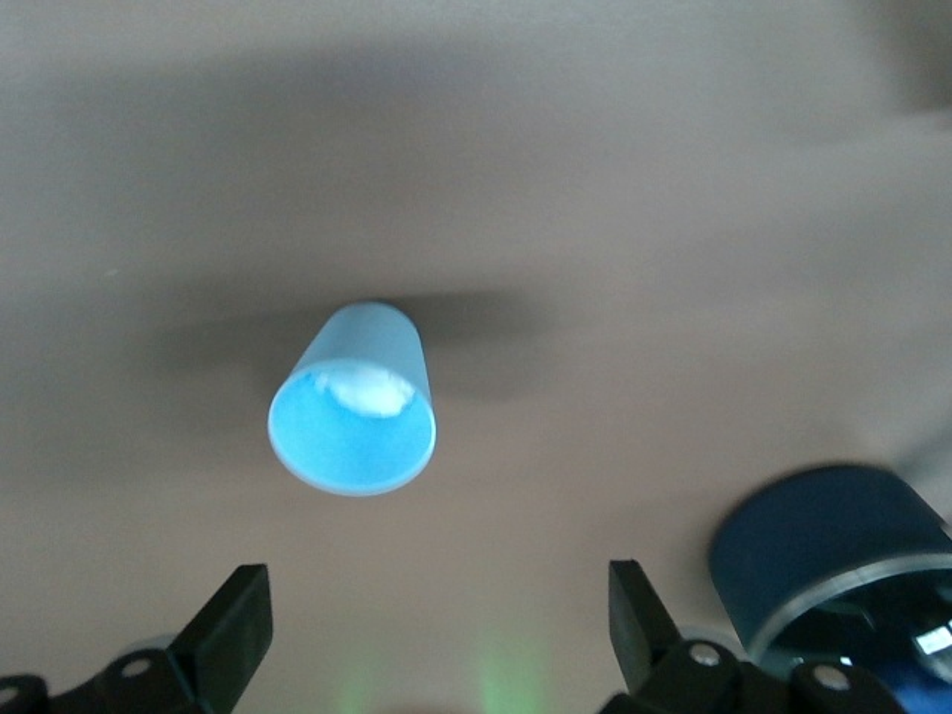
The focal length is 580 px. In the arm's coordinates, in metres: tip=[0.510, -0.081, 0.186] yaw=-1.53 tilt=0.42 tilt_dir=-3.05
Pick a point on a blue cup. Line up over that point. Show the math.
Blue cup: at (351, 423)
Where the gripper would land: (447, 299)
Error right in the image ≈ -0.055 m
Error up in the image ≈ -0.059 m
Image right, in the arm's axes = (cos(yaw), sin(yaw)) = (cos(-1.53), sin(-1.53)) = (0.041, -0.999)
Image up, in the arm's axes = (-sin(yaw), cos(yaw)) = (0.999, 0.041)
Move = error right · image right + error up · image up = -0.055 · (0.041, -0.999) + (-0.059) · (0.999, 0.041) = (-0.061, 0.053) m
New position = tip + move = (0.510, -0.081) + (-0.061, 0.053) = (0.449, -0.028) m
Distance to move = √((-0.061)² + 0.053²) = 0.081 m
Lined up to begin with (within 0.02 m)? 0.081 ≥ 0.02, so no
